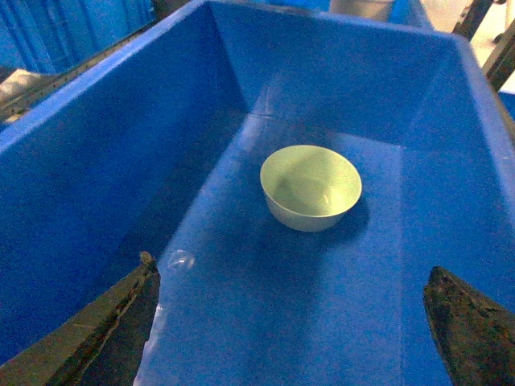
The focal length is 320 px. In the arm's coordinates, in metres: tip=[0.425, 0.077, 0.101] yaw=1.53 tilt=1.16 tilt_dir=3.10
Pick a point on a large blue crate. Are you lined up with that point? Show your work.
Large blue crate: at (179, 181)
Going straight down, the gripper lands at: (279, 376)
Offset right in the picture: about -0.131 m
Offset up in the picture: about 0.232 m
Picture right, in the arm's axes = (cos(yaw), sin(yaw)) = (cos(1.53), sin(1.53)) = (0.041, 0.999)
Picture up, in the arm's axes = (-sin(yaw), cos(yaw)) = (-0.999, 0.041)
Move = offset right * picture right + offset up * picture up = -0.131 * (0.041, 0.999) + 0.232 * (-0.999, 0.041) = (-0.237, -0.121) m
New position = tip + move = (0.425, 0.077) + (-0.237, -0.121) = (0.188, -0.044) m
Length of the move = sqrt((-0.237)^2 + (-0.121)^2) = 0.266 m
Lined up (within 0.02 m)? 0.266 >= 0.02, so no
